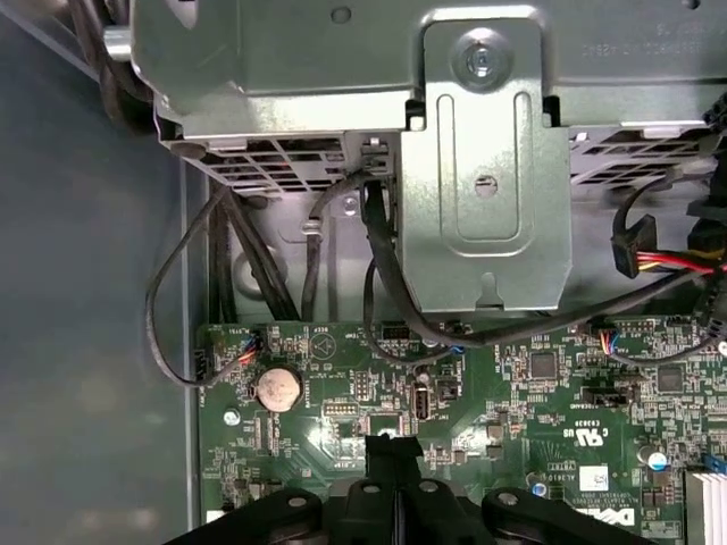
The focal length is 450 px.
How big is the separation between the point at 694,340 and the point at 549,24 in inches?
6.37

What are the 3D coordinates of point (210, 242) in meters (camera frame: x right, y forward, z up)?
(-0.078, 0.229, 0.019)

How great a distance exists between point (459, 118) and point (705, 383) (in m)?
0.178

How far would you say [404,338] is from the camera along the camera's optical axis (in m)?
0.207

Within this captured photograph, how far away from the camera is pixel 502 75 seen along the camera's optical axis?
12.8 centimetres

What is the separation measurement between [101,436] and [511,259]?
0.140 m

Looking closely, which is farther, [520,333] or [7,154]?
[520,333]

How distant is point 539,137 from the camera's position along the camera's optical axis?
0.127 meters

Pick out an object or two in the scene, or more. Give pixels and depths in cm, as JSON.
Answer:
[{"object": "metal drive cage", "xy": [490, 172], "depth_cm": 12.7}]

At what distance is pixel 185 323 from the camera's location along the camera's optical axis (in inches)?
8.10

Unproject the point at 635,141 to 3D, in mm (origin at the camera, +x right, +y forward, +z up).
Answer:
(90, 147, 46)

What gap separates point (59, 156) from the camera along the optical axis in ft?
0.417

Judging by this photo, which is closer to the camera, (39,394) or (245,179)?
(39,394)

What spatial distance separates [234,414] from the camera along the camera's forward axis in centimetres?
21.0

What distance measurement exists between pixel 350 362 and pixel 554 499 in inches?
4.48

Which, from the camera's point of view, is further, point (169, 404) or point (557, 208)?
point (169, 404)

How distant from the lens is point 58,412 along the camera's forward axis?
0.409 feet

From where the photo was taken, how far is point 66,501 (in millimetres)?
127
